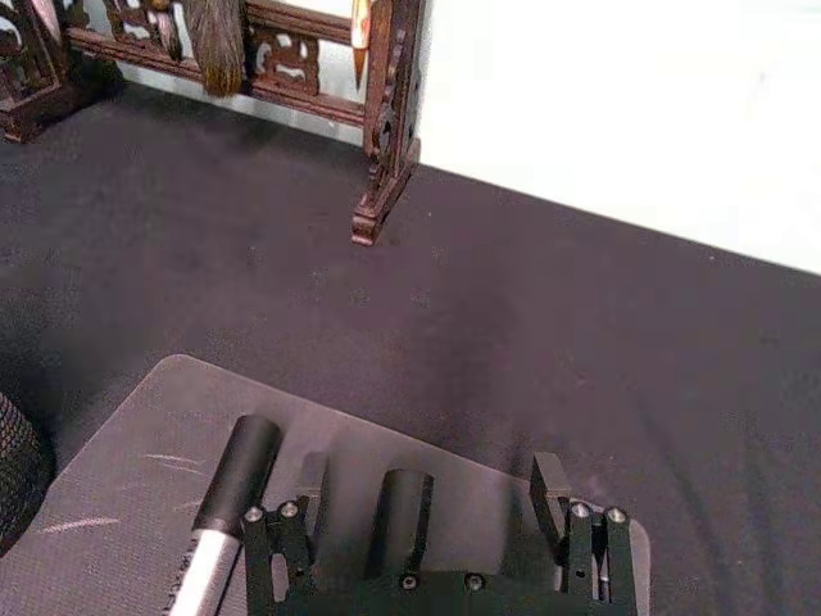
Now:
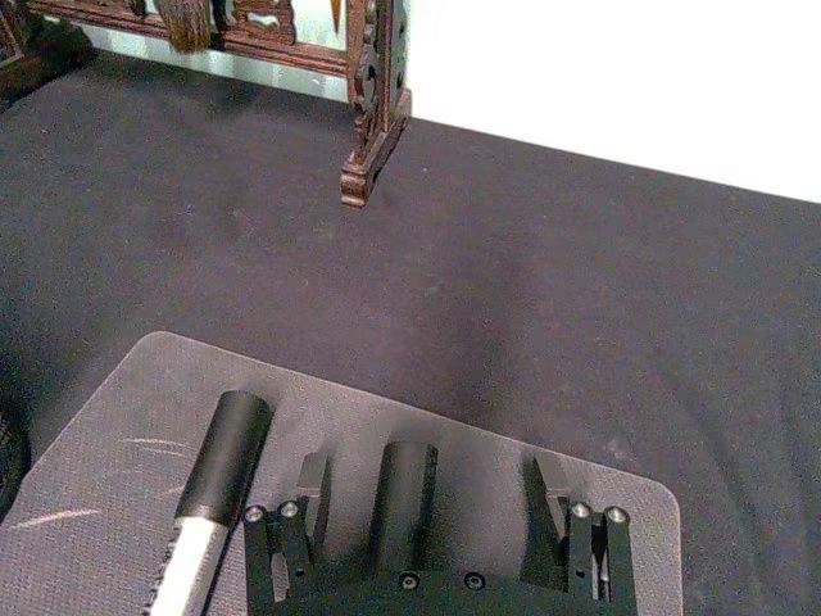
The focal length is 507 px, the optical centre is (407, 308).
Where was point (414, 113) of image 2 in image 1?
[422, 160]
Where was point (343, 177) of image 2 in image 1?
[354, 219]
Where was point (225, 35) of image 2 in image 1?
[253, 82]
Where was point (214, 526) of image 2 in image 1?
[228, 539]
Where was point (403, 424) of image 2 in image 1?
[403, 453]
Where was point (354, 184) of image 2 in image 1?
[365, 225]
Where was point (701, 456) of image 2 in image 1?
[671, 495]
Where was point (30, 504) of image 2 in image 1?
[55, 511]
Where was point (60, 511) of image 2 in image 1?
[83, 519]
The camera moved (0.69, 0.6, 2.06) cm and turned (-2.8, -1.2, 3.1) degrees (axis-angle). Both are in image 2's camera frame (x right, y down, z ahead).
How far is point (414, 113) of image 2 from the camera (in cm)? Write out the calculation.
Match in image 1: (422, 160)
Lens distortion: small
Without the rotation = (422, 160) rotated by (2.8, 1.2, -3.1) degrees = (424, 132)
Parallax in y = 132 − 113 = 19 px
Pixels from centre = 132 − 308 = -176 px
Depth = (focal length × move down − pixels from centre × move ahead) / parallax = (507 × 0.6 − (-176) × 2.06) / 19 = (304.2 − (-362.56)) / 19 = 666.76 / 19 = 35.1 cm
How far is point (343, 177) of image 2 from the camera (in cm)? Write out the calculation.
Match in image 1: (354, 219)
Lens distortion: small
Without the rotation = (354, 219) rotated by (2.8, 1.2, -3.1) degrees = (359, 196)
Parallax in y = 196 − 177 = 19 px
Pixels from centre = 196 − 308 = -112 px
Depth = (focal length × move down − pixels from centre × move ahead) / parallax = (507 × 0.6 − (-112) × 2.06) / 19 = (304.2 − (-230.72)) / 19 = 534.92 / 19 = 28.2 cm
